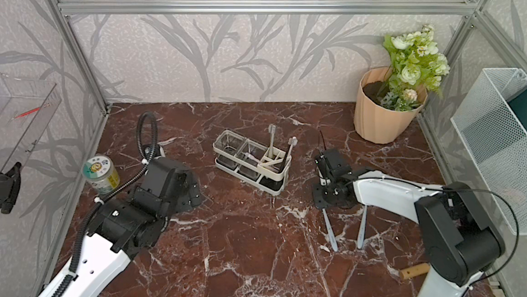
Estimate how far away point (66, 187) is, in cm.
104.5
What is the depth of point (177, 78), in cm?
118.6
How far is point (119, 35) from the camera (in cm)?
105.2
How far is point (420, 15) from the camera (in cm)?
101.0
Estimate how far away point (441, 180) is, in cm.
103.5
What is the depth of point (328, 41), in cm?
108.6
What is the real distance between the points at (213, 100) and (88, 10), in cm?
49.7
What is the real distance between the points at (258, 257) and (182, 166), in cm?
42.6
